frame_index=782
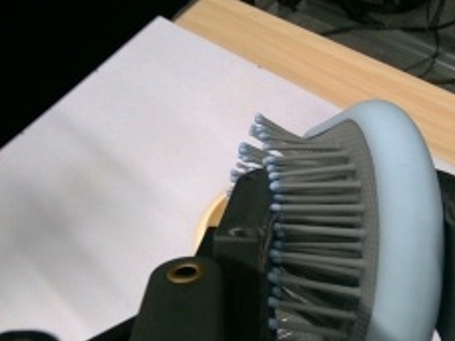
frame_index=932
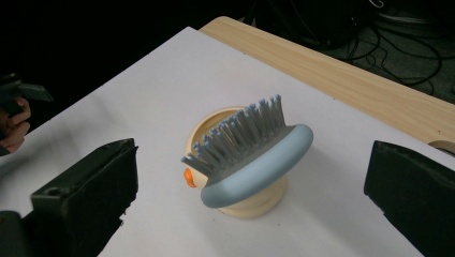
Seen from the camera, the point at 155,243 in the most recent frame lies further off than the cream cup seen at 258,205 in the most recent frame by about 3.8 centimeters.
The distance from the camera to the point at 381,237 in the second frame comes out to 23.5 centimeters.
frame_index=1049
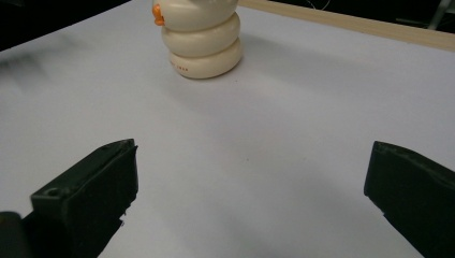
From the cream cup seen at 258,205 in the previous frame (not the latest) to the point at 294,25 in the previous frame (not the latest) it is 139.4 centimeters.
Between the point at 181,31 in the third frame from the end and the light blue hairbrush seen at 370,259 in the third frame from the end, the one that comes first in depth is the light blue hairbrush seen at 370,259 in the third frame from the end.
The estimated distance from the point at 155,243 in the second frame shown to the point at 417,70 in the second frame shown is 145.4 centimeters.
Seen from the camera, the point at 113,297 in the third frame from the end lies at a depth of 44.6 centimeters.
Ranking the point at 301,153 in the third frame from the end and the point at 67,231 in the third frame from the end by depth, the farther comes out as the point at 67,231 in the third frame from the end.
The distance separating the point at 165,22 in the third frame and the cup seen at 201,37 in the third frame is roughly 4.2 centimeters.
